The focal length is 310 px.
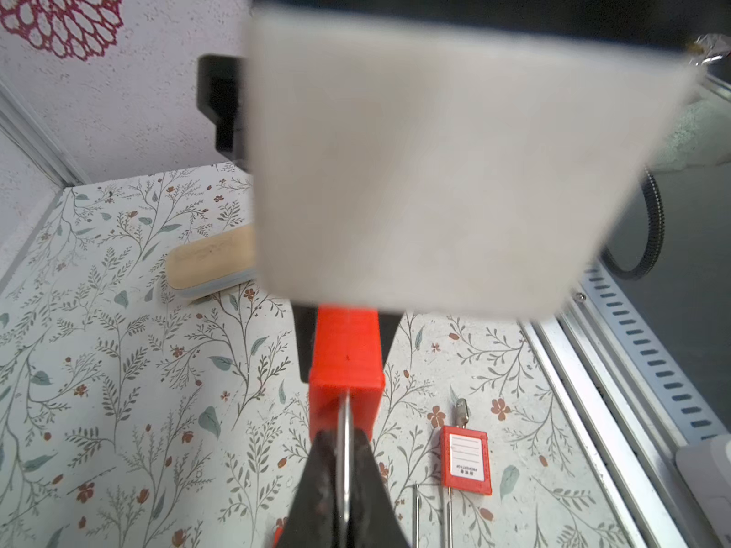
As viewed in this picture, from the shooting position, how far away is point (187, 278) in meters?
0.37

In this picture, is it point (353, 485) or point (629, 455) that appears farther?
point (629, 455)

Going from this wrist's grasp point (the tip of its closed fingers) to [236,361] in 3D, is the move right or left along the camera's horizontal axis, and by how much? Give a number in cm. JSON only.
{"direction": "left", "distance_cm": 14.4}

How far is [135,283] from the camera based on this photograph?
0.42 m

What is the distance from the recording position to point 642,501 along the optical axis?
279 mm

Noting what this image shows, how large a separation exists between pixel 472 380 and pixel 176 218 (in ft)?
1.62

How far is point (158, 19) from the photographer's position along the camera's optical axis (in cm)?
45.1

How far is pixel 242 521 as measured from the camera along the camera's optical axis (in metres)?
0.27

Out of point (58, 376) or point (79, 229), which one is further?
point (79, 229)

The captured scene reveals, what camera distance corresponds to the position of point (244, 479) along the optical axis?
284mm

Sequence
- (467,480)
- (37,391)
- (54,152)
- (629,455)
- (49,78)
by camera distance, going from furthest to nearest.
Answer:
(54,152) → (49,78) → (37,391) → (629,455) → (467,480)

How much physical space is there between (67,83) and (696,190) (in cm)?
100.3

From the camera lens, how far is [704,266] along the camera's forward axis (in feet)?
1.34

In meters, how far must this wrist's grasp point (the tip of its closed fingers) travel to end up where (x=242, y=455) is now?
0.26

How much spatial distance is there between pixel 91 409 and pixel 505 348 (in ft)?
1.53

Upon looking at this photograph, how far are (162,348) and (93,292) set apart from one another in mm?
159

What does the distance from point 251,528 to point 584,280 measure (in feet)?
1.45

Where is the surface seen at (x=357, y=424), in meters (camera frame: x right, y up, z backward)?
(-0.003, -0.041, -0.091)

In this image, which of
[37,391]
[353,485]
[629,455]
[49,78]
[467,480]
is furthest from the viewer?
[49,78]

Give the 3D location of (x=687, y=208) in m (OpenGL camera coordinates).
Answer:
(0.442, 0.085, -0.465)

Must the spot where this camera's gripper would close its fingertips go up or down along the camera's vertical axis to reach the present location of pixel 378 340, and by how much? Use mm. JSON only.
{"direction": "up", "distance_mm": 31}

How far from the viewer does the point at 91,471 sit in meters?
0.29

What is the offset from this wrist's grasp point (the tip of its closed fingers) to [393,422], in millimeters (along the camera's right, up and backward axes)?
(35, -90, -218)

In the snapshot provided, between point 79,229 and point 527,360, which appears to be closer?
point 527,360

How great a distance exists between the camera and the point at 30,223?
0.50m

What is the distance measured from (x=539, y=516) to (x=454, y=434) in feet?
0.28

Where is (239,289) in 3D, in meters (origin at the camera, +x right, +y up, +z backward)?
(-0.174, -0.020, -0.405)
